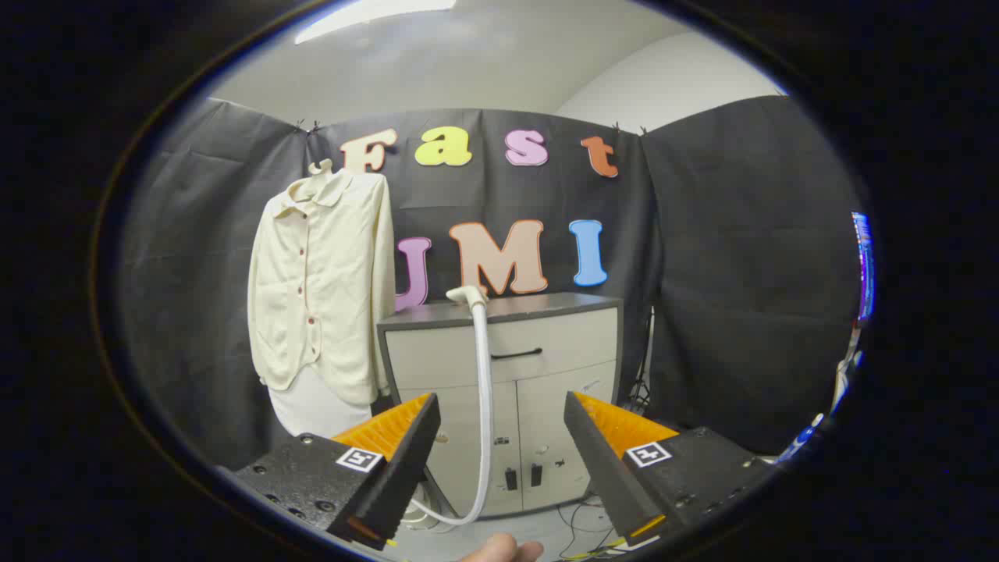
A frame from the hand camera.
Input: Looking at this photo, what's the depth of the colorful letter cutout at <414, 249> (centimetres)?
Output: That's 86.1 cm.
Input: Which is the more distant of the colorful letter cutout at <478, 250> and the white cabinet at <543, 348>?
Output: That would be the colorful letter cutout.
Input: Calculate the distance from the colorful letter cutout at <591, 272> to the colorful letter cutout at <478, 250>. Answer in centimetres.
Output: Around 46.6 cm, point to point.
